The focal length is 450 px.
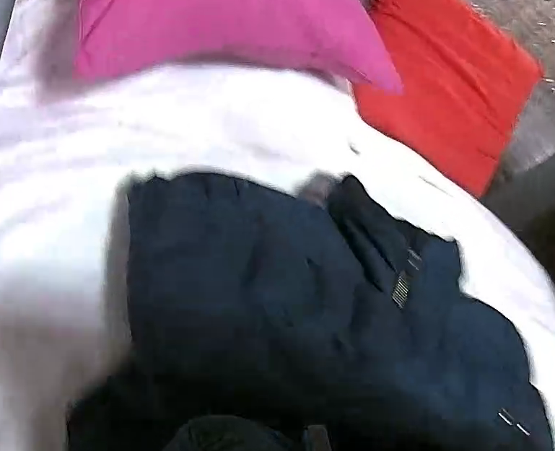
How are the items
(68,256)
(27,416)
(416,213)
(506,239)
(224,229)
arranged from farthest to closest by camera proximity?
(506,239) > (416,213) > (224,229) > (68,256) > (27,416)

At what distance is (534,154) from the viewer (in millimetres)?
1006

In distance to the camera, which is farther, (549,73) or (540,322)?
(549,73)

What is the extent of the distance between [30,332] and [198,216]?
143mm

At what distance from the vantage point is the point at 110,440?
20.5 cm

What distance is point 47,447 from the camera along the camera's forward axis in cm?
19.6

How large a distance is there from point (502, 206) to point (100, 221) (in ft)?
3.75

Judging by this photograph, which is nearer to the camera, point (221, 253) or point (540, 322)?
point (221, 253)

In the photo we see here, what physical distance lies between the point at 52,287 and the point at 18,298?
24mm

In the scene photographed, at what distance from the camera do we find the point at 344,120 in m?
0.57

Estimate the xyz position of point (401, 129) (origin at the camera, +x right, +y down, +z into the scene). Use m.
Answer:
(0.212, -0.173, 0.737)

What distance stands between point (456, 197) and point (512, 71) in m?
0.37

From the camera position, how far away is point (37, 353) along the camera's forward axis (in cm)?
22.6

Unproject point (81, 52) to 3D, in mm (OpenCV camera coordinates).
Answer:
(-144, -139, 295)

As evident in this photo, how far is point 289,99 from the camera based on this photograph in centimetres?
49.9

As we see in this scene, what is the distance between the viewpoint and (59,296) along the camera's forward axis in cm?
25.6

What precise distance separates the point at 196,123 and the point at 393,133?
15.77 inches

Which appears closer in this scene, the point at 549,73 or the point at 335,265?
the point at 335,265

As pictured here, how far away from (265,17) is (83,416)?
0.35 m

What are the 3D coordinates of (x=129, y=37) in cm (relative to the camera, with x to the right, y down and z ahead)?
(-11.0, -15.0, 30.8)

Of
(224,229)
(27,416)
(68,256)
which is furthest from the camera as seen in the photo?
(224,229)

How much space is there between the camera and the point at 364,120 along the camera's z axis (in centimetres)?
70.6

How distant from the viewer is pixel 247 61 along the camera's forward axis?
46.6 cm
